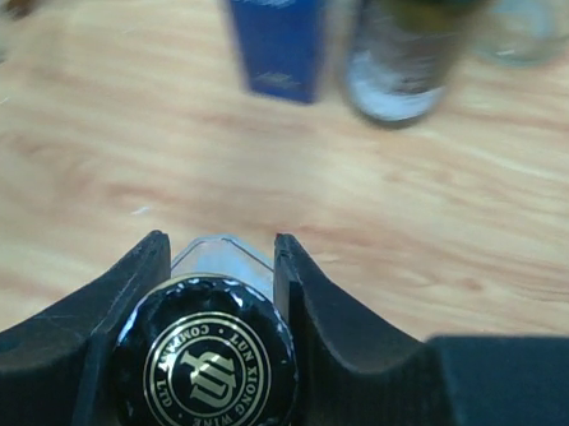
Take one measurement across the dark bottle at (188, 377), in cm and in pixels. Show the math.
Physical span ≈ 3.0 cm
Edge pixels: (115, 396), (294, 352)
Span in pixels = √((294 − 115)² + (396 − 352)²) = 184 px
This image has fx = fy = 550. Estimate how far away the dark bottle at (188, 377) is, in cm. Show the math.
Distance = focal length × physical span ÷ span in pixels = 550 × 3.0 ÷ 184 = 9.0 cm
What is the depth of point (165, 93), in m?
0.467
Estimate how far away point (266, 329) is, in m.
0.093
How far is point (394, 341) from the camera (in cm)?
7.7
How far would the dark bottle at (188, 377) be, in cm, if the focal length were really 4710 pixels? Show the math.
Distance = focal length × physical span ÷ span in pixels = 4710 × 3.0 ÷ 184 = 76.8 cm
